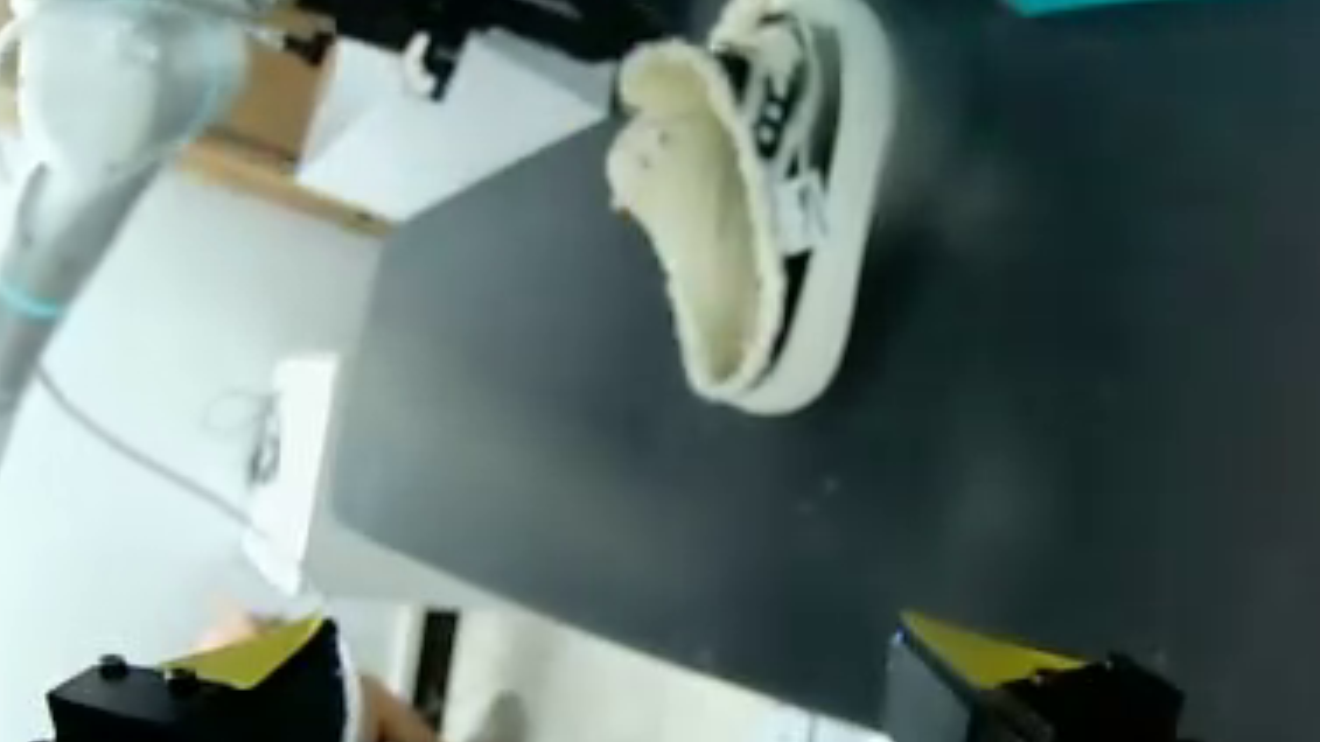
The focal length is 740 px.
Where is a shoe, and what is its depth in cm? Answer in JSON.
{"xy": [751, 145], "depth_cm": 31.3}
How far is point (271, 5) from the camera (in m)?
0.301
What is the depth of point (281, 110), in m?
1.411
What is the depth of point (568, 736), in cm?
147.1
